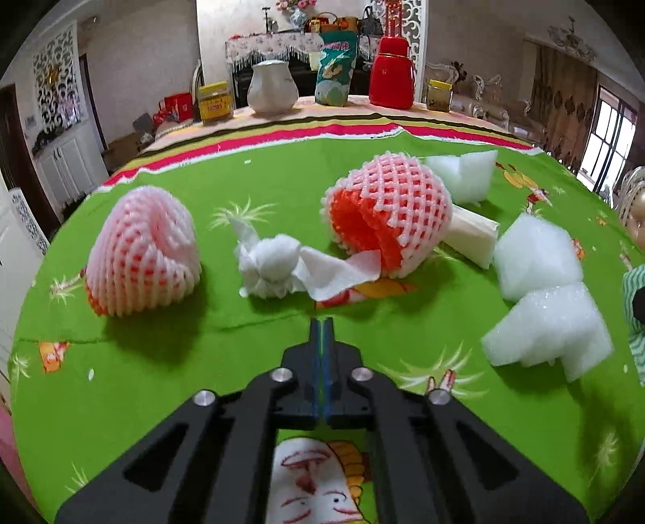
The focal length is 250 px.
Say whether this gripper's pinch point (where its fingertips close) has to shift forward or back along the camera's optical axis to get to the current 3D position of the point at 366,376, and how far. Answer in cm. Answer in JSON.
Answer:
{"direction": "back", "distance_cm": 4.9}

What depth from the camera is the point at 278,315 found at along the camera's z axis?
0.505 feet

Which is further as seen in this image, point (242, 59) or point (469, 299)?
point (242, 59)

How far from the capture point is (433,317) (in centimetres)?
15.1

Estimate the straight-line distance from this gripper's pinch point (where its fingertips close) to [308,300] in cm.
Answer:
3.4

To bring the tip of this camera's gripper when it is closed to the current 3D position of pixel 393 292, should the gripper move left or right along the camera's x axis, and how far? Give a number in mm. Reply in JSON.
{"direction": "right", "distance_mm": 49}

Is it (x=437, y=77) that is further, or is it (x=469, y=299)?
(x=437, y=77)

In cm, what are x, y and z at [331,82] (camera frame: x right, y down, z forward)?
(2.6, -48.7, 53.4)

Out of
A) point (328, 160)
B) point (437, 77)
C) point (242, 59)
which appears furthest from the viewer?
point (437, 77)

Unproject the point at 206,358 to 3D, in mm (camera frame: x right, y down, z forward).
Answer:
(-70, 57, 132)

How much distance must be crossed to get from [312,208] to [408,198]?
0.372 feet

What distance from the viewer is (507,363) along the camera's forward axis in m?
0.114

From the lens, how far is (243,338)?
143 mm

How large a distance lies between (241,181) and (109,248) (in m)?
0.193

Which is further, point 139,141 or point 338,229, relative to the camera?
point 139,141

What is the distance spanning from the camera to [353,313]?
153 millimetres

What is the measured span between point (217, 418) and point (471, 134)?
68.6cm

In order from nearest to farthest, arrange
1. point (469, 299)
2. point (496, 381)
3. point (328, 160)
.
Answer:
point (496, 381)
point (469, 299)
point (328, 160)

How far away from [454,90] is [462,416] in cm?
385.7

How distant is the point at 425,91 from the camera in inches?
69.56

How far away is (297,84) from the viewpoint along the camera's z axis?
1710mm

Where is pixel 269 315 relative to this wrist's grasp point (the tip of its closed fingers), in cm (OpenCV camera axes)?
(-3.3, -0.3, 2.3)

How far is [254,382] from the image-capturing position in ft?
0.249

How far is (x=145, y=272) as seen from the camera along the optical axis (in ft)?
0.392

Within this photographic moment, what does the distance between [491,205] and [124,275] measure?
0.364m

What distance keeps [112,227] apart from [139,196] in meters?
0.027

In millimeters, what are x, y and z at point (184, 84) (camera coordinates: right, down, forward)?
(-1875, -2469, 2333)
